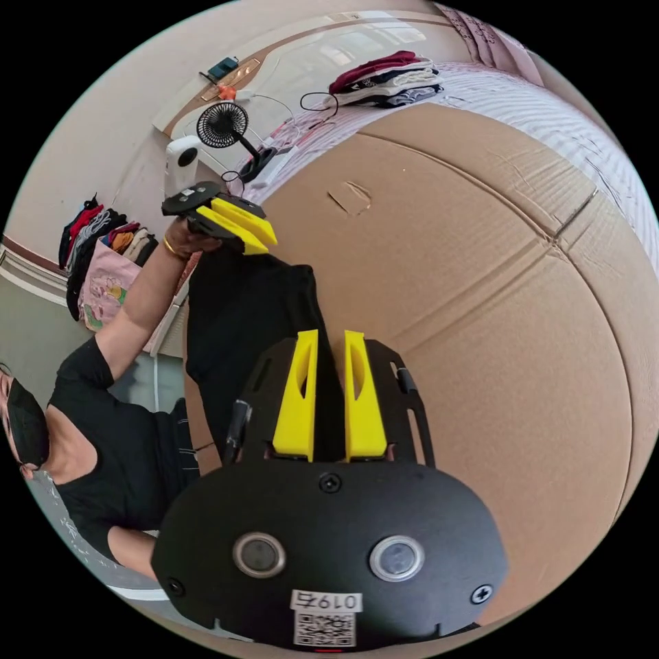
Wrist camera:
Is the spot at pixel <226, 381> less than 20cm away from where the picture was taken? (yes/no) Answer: No
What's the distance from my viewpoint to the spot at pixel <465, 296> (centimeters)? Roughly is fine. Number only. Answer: 19
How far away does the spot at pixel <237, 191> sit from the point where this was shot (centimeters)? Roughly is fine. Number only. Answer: 68
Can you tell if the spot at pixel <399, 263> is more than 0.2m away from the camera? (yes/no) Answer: Yes
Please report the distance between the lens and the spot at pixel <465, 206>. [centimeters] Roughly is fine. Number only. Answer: 20
